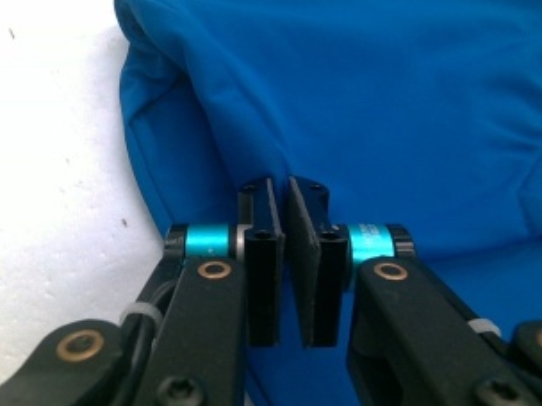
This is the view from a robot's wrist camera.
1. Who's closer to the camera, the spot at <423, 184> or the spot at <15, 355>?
It's the spot at <15, 355>.
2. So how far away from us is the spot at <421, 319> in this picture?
Approximately 6.2cm.
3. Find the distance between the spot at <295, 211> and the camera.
9.8cm or so.
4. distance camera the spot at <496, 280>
I'd say 12.1cm.
